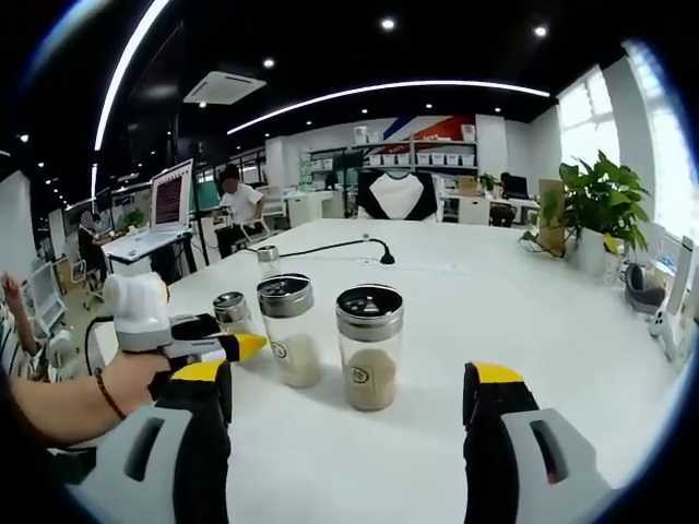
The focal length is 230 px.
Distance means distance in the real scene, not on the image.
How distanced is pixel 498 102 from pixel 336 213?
14.096 ft

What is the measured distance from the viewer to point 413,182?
4.152 feet

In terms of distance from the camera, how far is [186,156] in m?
1.445

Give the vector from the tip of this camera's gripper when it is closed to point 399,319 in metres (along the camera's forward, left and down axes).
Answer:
(0.037, -0.027, -0.013)

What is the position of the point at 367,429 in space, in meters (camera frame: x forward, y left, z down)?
(0.175, -0.019, 0.158)

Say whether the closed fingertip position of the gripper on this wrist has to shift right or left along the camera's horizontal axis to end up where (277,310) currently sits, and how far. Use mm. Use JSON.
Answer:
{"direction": "left", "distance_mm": 73}

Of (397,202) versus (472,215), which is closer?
(397,202)

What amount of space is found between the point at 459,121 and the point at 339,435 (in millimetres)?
5551

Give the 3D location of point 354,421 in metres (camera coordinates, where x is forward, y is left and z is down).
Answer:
(0.185, -0.007, 0.156)

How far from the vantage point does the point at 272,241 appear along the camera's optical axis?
87.9 cm

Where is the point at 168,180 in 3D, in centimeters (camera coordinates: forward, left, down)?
(63.7, 67.2, -30.6)

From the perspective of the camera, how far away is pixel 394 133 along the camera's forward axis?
4.724m

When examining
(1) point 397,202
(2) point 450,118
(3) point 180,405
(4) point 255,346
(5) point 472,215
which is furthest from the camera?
(2) point 450,118

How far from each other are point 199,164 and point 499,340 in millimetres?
2190

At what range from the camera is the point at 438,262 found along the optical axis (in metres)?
0.560

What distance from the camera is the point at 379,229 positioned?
3.066ft

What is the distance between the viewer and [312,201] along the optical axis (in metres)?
3.474

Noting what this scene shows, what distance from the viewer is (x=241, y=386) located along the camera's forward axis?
0.225 metres

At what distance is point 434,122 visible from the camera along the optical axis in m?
4.231

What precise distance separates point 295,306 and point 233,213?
2435mm

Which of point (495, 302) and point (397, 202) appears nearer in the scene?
point (495, 302)

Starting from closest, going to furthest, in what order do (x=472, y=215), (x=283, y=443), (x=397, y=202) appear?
1. (x=283, y=443)
2. (x=397, y=202)
3. (x=472, y=215)

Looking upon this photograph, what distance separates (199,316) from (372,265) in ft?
1.339

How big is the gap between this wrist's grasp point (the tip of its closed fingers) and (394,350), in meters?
0.057

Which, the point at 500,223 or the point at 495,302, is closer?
the point at 495,302

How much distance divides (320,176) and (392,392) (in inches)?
229.91

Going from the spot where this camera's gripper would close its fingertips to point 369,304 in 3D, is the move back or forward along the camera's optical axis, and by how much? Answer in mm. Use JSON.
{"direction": "forward", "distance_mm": 44}
